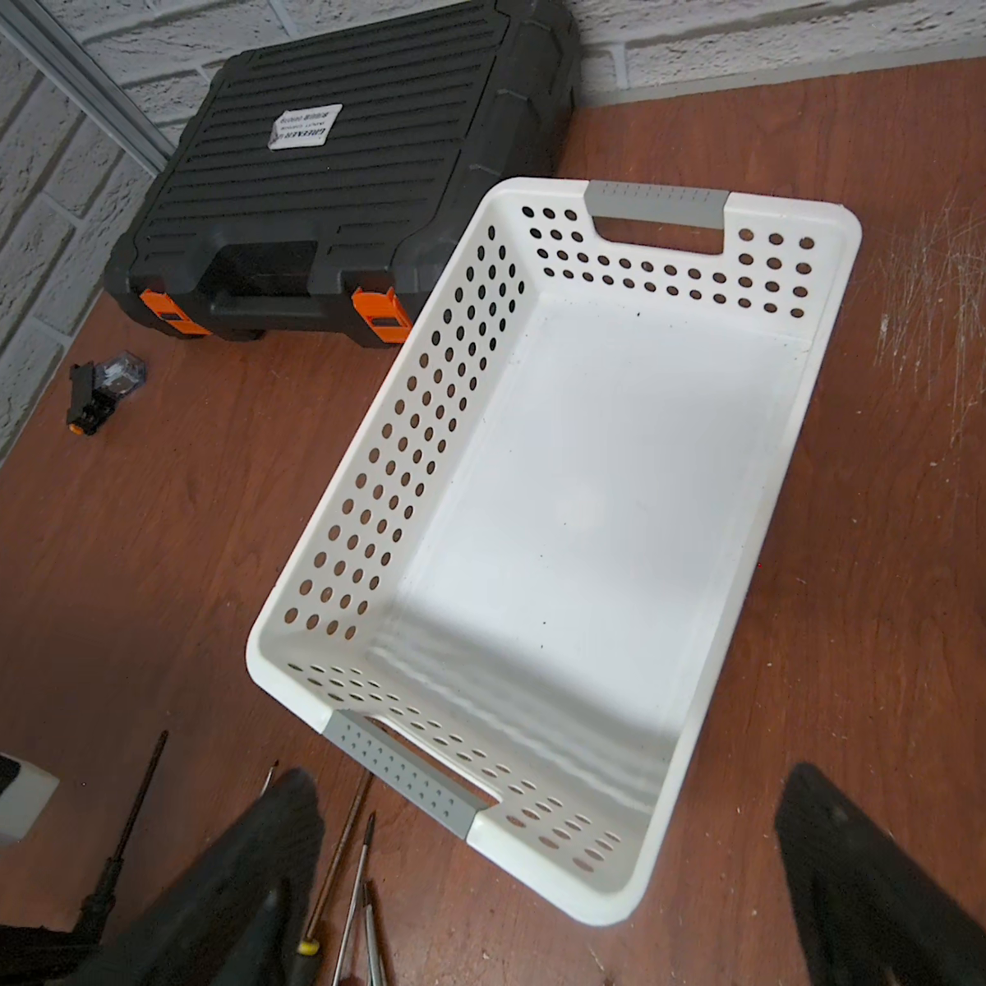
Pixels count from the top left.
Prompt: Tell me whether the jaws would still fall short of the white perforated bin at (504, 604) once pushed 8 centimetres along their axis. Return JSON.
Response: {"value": true}

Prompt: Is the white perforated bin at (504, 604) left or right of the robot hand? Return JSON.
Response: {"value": "left"}

